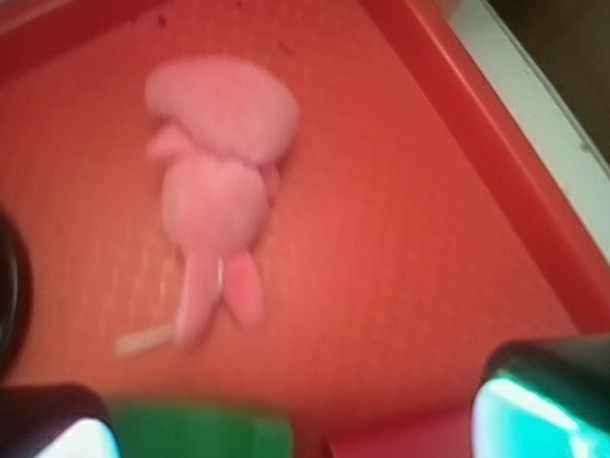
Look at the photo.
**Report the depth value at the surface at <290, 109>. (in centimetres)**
15.5 centimetres

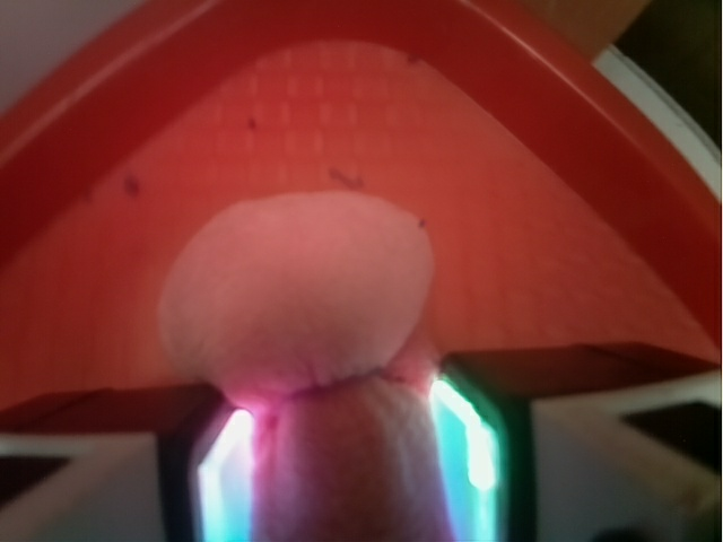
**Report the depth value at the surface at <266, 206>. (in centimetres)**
8.2 centimetres

